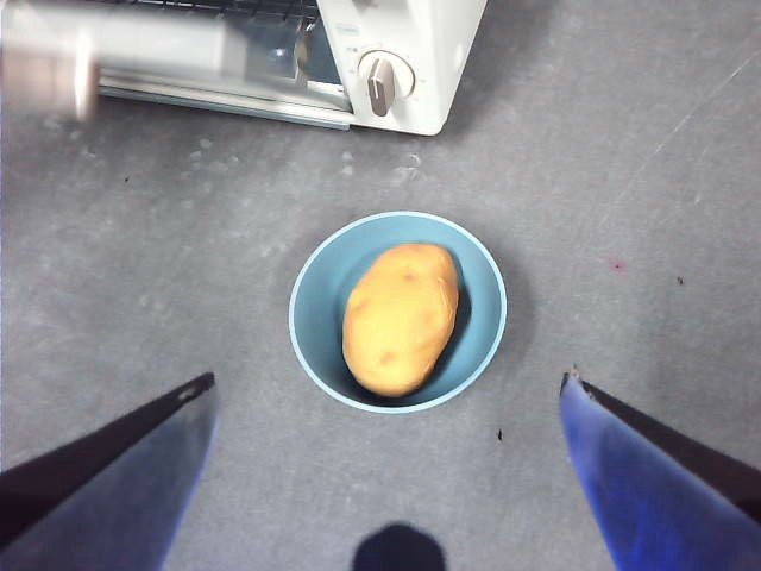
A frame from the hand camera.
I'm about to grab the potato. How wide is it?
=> About 6.2 cm.
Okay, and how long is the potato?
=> About 9.1 cm.
